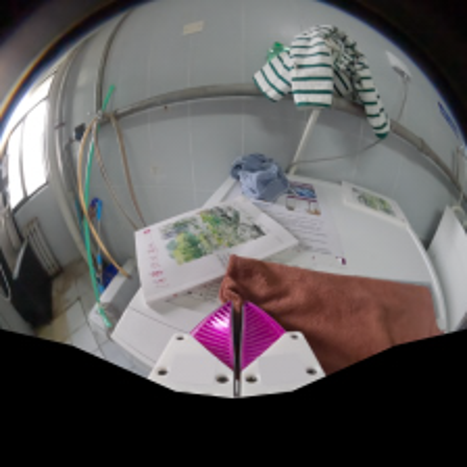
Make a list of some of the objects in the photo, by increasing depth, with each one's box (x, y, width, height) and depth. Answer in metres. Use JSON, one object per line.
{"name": "white box", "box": [136, 196, 162, 113], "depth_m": 0.260}
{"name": "metal pipe", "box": [288, 108, 33, 67], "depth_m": 0.359}
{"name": "metal pipe", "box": [115, 83, 348, 109], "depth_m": 0.401}
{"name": "blue cloth", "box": [231, 154, 59, 48], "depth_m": 0.415}

